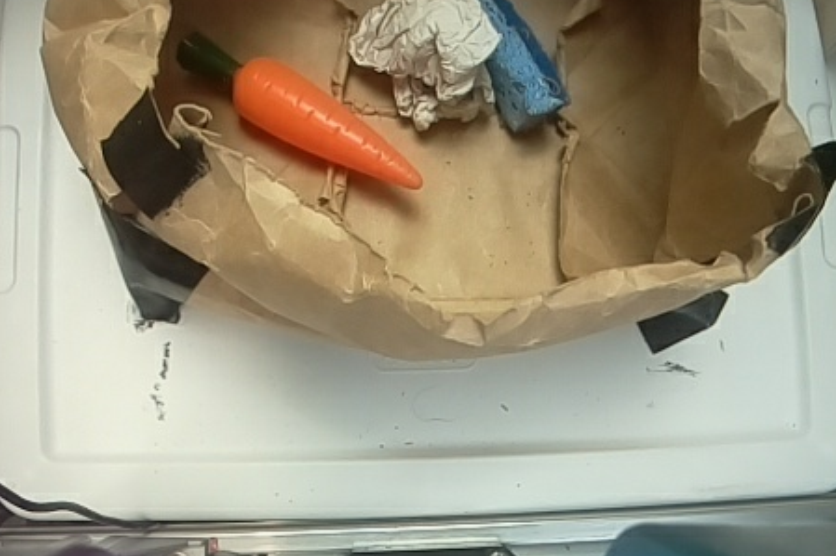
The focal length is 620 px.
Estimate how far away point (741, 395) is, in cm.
27.6
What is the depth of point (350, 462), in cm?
27.7
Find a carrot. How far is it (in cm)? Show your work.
Position in the image: (324, 121)
Endpoints: (284, 144), (316, 86)
Span in pixels = √((316 - 284)² + (144 - 86)²) = 66 px
Real span ≈ 2.9 cm
Depth = focal length × real span / span in pixels = 620 × 2.9 / 66 = 27.2 cm
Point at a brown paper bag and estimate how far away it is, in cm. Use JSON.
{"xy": [341, 276], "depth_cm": 16.3}
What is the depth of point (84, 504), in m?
0.279
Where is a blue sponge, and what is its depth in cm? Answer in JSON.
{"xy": [529, 60], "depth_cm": 26.0}
